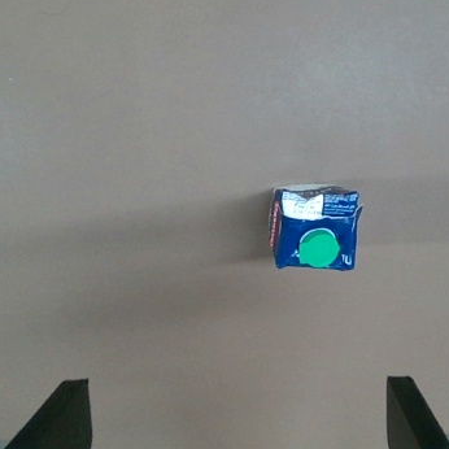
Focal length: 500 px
Q: distance gripper fingertips→the milk at (313, 230)? (Unit: centimeters) Round it. Reply in plain English.
A: Distance is 26 cm.
